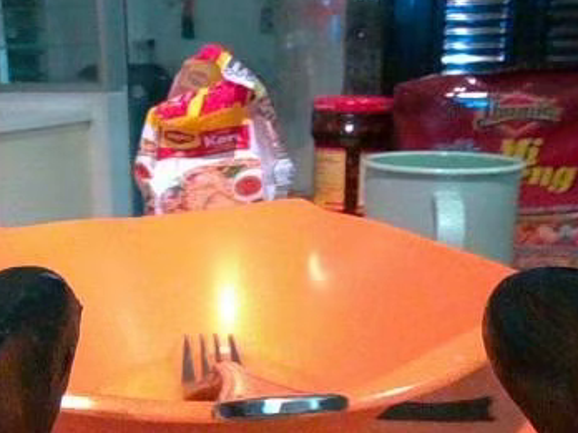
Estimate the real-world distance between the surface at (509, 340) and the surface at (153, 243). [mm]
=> 205 mm.
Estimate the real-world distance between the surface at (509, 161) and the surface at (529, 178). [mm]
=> 48 mm.
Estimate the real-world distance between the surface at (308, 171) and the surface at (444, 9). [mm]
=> 211 mm.
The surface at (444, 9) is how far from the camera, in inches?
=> 23.5 in.
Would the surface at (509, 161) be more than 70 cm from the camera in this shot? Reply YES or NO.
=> NO.
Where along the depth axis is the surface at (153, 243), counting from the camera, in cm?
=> 28.4 cm.
